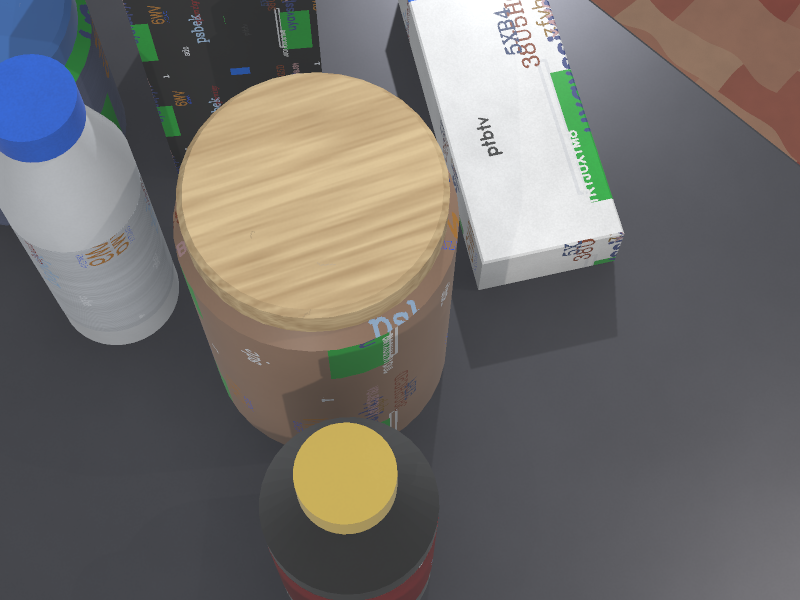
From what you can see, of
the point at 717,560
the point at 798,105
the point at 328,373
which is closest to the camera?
the point at 328,373

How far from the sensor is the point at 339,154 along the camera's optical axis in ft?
1.341

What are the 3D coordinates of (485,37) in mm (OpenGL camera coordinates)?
(35, 108, -556)

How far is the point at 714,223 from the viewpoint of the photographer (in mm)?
555

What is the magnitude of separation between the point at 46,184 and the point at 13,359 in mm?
132

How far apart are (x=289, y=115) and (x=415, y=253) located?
6.0cm

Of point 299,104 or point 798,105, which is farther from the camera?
point 798,105

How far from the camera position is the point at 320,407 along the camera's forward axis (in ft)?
1.502

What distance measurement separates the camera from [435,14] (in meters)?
0.560

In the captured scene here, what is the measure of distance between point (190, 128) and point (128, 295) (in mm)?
72

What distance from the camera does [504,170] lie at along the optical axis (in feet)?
1.748

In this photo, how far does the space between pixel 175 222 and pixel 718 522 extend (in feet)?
0.769

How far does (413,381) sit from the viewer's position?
18.60 inches

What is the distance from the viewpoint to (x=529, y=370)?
1.741 ft

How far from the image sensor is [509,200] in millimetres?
528

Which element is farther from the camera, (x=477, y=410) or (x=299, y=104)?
(x=477, y=410)

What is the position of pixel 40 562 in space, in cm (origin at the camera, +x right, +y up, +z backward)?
(-13.3, -9.7, -50.2)
